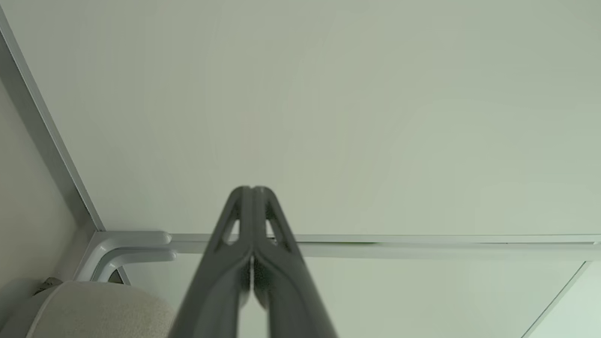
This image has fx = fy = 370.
I wonder if point (225, 154) is further away from the camera than point (437, 306). no
Say the depth of point (354, 154). Reply in plain English. 71.1 centimeters.
Has point (214, 164) got more than 100 centimeters of space between it and the camera? no
Tell me the distance from the viewpoint to point (463, 169). Reply in plain English. Point (463, 169) sits about 73.4 centimeters away.
Checking: how far is point (430, 57) from my camera right now? Reply in plain English. 61.7 centimeters, roughly.
Determine the distance from point (430, 57) to point (399, 63). Reply in plain English. Close to 4.6 centimeters.
Please give distance of point (214, 164) from point (437, 306). Reply in plain English. Approximately 64.2 centimeters.
